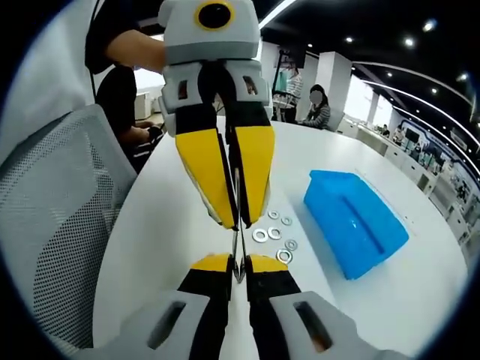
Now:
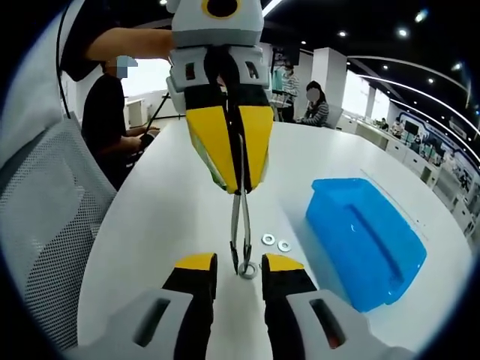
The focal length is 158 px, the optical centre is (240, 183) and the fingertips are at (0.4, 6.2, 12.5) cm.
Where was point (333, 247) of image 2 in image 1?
[327, 227]
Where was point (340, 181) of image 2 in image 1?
[334, 174]
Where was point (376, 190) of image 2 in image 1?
[365, 184]
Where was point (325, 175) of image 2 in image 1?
[321, 167]
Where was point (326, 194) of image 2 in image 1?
[322, 183]
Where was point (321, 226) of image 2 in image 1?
[317, 210]
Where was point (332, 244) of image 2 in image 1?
[326, 225]
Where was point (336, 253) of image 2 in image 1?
[330, 231]
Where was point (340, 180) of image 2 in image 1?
[335, 173]
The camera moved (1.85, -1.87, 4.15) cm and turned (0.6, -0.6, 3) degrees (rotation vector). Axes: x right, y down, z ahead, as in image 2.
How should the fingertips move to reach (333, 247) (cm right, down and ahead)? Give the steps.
Match in image 1: (327, 227)
Lens distortion: too large to triangulate
Depth ≈ 14.1 cm
Right of the camera ≈ 10.1 cm
Down from the camera ≈ 7.0 cm
From the fingertips = (right, down, depth) - fingertips = (10.1, 7.0, 14.1) - (0.4, 6.2, 12.5) = (9.7, 0.8, 1.6) cm
Between the fingers? no
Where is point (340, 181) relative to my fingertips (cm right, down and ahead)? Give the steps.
Match in image 1: (334, 174)
Lens distortion: too large to triangulate
Depth ≈ 18.8 cm
Right of the camera ≈ 13.8 cm
Down from the camera ≈ -0.2 cm
From the fingertips = (right, down, depth) - fingertips = (13.8, -0.2, 18.8) - (0.4, 6.2, 12.5) = (13.4, -6.4, 6.3) cm
Between the fingers? no
